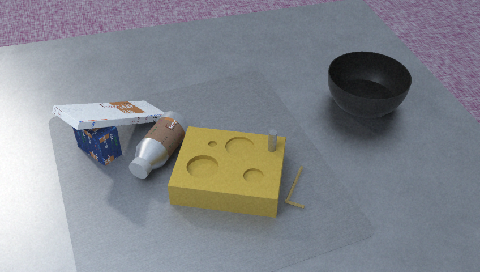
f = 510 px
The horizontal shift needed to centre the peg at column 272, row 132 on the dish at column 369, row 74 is 24.1 centimetres.
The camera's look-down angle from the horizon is 43 deg.
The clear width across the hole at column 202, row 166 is 4.5 centimetres.
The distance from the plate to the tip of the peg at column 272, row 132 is 3.3 centimetres.
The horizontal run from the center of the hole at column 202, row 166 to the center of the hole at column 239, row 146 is 6.6 centimetres.
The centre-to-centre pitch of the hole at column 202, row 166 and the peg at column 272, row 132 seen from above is 10.5 centimetres.
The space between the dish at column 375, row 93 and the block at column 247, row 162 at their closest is 13.8 centimetres.
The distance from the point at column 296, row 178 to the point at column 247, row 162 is 8.1 centimetres.
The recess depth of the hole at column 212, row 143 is 0.5 centimetres.
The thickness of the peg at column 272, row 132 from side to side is 1.2 centimetres.
